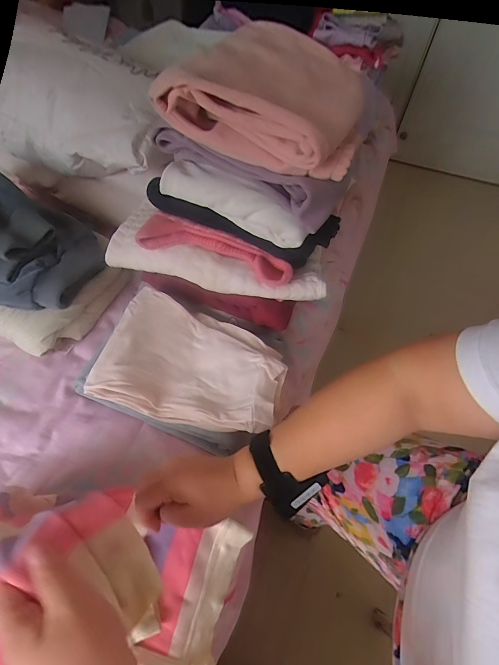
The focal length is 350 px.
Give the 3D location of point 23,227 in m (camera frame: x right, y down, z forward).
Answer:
(-0.307, -0.143, 0.478)

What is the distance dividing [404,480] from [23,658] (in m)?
0.38

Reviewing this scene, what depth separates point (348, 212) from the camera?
79.8 centimetres

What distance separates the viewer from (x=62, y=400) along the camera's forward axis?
19.91 inches

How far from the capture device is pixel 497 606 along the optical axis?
200mm

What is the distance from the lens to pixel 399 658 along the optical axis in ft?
1.06

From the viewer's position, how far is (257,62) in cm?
36.6

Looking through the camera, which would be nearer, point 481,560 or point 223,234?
point 481,560

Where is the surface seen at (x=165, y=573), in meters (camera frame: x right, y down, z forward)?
(-0.094, 0.268, 0.391)

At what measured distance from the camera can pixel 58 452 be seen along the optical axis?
468 mm

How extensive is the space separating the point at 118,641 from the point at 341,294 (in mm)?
671

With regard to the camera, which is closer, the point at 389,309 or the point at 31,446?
the point at 31,446

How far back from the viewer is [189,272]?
0.48 m

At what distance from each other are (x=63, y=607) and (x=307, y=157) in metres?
0.41

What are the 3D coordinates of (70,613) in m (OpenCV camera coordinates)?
(-0.115, 0.181, 0.226)

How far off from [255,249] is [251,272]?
35 mm

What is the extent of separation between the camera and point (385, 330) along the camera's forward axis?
1.87 metres

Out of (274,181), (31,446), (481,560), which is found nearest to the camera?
(481,560)

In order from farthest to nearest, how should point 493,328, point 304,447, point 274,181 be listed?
point 274,181, point 304,447, point 493,328

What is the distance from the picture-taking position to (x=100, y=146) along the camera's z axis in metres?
0.53

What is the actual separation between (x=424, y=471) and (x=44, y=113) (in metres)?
0.74

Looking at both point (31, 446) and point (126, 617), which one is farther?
point (31, 446)

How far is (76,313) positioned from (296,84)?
42.9 cm
